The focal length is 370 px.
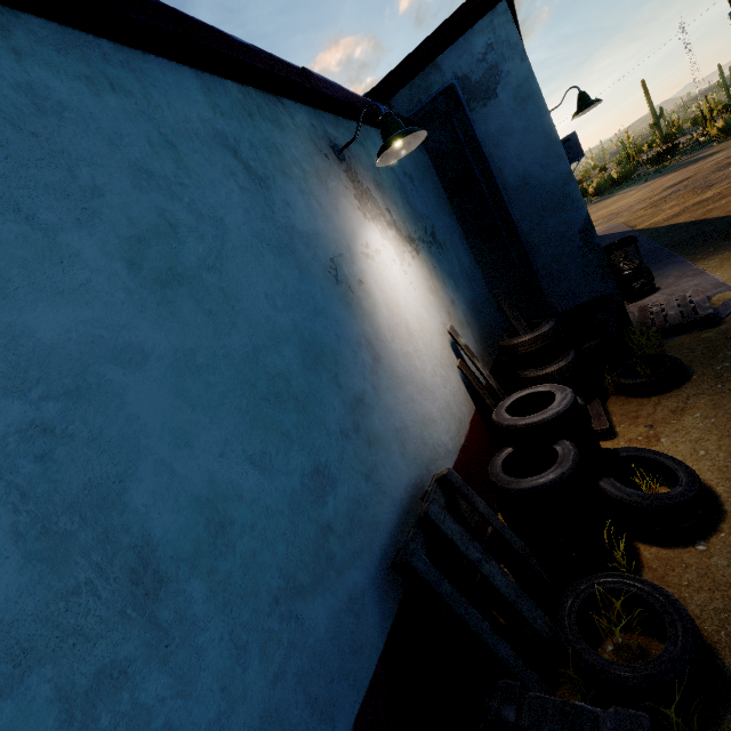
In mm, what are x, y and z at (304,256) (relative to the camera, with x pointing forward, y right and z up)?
(2348, -392, 701)

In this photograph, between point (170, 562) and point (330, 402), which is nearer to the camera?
point (170, 562)

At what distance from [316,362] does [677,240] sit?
10977 millimetres

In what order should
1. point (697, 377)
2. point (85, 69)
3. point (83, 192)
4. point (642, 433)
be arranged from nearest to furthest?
point (83, 192) < point (85, 69) < point (642, 433) < point (697, 377)

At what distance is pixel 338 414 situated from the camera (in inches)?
84.0

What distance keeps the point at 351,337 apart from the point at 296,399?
723mm

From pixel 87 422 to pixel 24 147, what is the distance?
1.00 meters

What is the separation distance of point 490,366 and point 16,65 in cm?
459

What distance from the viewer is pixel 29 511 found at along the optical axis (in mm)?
1007

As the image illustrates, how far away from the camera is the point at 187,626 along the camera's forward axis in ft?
3.98

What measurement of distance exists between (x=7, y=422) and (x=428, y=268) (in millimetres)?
3699

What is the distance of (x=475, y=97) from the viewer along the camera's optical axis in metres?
5.07

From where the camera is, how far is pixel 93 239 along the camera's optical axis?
4.47ft

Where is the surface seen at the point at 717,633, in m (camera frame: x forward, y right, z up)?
(1.94, 1.87, -1.42)

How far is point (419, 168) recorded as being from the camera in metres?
5.02

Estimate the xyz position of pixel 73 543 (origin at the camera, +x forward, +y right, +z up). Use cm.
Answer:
(106, -84, -51)

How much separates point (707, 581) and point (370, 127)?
15.6 ft

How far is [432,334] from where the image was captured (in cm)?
357

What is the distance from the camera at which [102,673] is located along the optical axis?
3.34ft

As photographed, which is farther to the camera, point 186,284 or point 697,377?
point 697,377

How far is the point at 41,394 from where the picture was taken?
3.63 ft

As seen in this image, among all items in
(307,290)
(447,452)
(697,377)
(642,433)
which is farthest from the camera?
(697,377)

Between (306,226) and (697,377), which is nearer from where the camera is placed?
(306,226)
